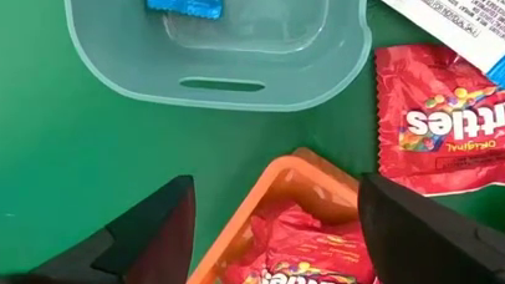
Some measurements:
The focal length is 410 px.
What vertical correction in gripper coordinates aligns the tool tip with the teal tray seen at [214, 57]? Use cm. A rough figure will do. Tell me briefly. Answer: It's 2 cm up.
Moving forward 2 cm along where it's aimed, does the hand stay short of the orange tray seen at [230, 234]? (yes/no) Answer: Yes
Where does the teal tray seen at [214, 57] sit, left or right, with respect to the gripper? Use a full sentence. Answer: To grasp the teal tray seen at [214, 57], the jaws have to slide left.
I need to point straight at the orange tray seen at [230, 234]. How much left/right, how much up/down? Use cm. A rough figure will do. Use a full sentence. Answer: The lateral and vertical move bringing the gripper in line with the orange tray seen at [230, 234] is 1 cm to the left and 4 cm down.
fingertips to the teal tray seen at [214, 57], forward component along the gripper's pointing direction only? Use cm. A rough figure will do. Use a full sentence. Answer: Measured along the approach axis, the fingertips are short of the teal tray seen at [214, 57] by 9 cm.
